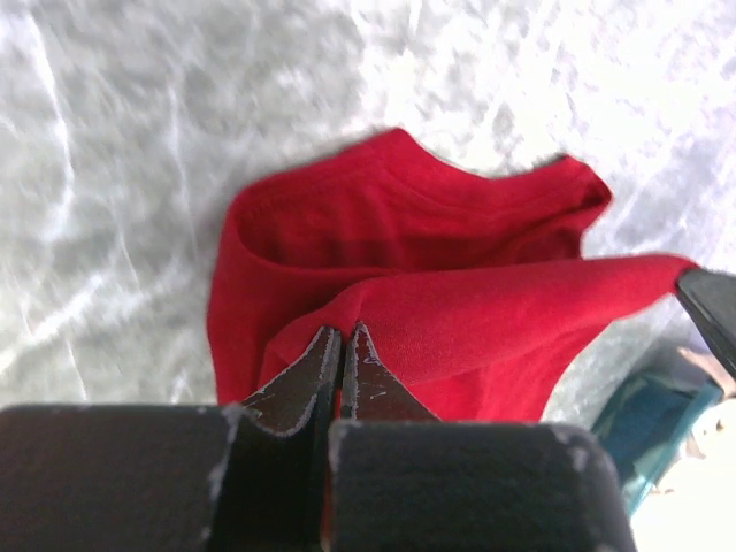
> What is the distance between the camera and the surface at [592, 82] (mm)?
265
> Estimate how far from the lens the surface at [598, 207] is. In mm, please.
291
> Find the depth of the surface at [132, 236]. In mm, please.
156
> What's the range from the camera to the surface at [192, 314] (mm)?
182
> Depth to the surface at [616, 383], please. In mm, please.
539
> Need to know the nearer one: the surface at [181, 193] or the surface at [447, 108].
surface at [181, 193]
